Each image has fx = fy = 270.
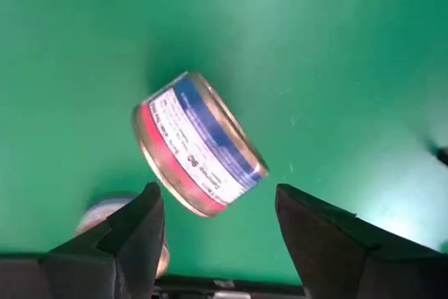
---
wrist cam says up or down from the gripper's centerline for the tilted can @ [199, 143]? up
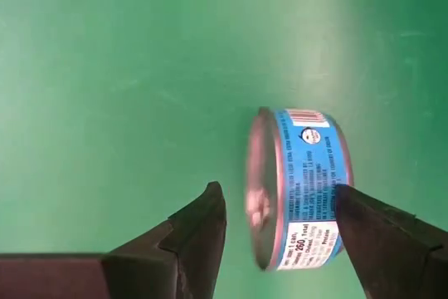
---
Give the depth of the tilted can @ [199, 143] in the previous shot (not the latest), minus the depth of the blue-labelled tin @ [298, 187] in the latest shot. 2.0 centimeters
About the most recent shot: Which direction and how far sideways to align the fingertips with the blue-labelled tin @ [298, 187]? 0.4 centimeters to the right
